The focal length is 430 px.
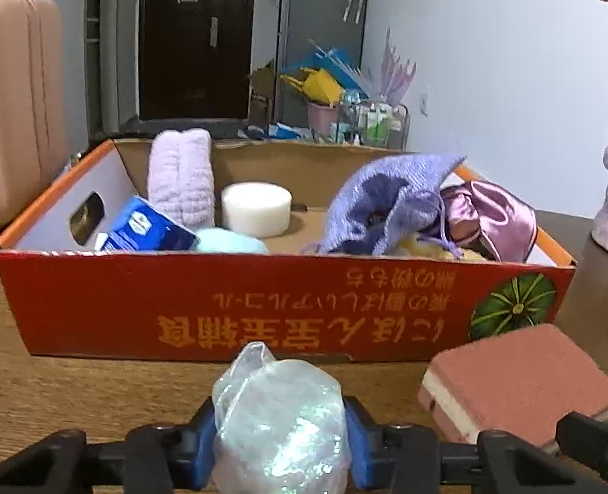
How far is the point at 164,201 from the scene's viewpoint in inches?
12.89

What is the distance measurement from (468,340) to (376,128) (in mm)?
1661

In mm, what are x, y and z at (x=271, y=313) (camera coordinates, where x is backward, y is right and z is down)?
(-212, -16, 33)

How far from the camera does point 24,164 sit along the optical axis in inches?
13.17

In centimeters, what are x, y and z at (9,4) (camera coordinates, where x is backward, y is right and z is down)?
(-26.3, -24.3, -21.8)

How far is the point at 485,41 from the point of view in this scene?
1187 millimetres

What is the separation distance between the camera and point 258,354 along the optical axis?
0.14 meters

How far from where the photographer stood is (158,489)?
0.222ft

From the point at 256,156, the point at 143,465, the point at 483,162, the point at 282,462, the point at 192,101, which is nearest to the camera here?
the point at 143,465

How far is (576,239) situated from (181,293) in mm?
476

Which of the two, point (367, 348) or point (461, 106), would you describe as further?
point (461, 106)

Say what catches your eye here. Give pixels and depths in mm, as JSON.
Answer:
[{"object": "white round foam puck", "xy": [256, 208], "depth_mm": 354}, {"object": "glossy pink satin pouch", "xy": [489, 220], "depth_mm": 263}, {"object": "cardboard box", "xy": [286, 313], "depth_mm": 213}, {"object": "knitted purple pouch", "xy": [379, 203], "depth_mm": 211}, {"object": "ribbed lilac towel", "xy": [179, 176], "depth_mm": 334}]

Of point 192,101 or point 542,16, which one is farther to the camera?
point 192,101

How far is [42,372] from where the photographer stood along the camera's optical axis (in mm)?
201

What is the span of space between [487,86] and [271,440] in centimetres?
134.8

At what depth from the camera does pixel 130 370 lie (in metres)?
0.21

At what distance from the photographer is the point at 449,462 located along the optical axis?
91 millimetres

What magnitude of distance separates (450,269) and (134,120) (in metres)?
4.69
